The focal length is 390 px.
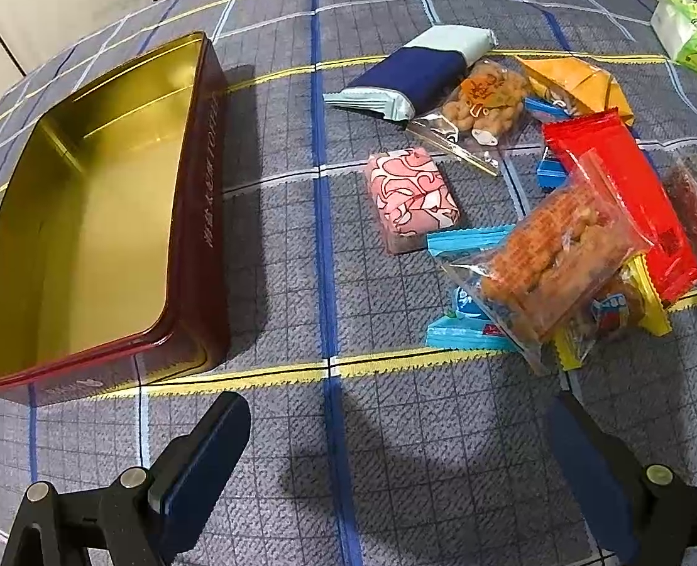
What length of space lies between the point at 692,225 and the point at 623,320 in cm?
8.4

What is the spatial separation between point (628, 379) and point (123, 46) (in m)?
0.591

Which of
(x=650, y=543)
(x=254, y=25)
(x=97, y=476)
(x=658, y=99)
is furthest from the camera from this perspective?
(x=254, y=25)

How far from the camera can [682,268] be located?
14.4cm

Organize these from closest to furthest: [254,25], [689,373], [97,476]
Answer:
[689,373], [97,476], [254,25]

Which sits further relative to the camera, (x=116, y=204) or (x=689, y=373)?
(x=116, y=204)

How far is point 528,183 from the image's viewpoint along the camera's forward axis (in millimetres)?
189

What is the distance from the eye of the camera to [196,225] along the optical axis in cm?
16.6

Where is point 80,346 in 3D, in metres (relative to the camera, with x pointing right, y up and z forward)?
(-0.164, -0.037, 0.191)

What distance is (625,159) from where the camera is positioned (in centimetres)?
15.7

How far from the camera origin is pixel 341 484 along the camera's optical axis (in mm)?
141

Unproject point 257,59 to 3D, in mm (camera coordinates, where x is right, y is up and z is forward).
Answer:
(-80, 183, 277)

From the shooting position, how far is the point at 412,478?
0.455 feet

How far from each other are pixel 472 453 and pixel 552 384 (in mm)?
45

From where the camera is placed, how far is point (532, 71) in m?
0.190

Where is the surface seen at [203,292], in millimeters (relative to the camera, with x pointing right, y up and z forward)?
(-63, -4, 161)

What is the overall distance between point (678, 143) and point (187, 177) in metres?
0.309

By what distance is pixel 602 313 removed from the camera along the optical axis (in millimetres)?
134

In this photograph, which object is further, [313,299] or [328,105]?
[328,105]

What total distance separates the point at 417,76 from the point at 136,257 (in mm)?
198

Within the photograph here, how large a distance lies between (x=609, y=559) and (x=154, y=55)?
0.417m

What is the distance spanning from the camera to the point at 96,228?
0.744 feet

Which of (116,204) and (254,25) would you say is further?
(254,25)
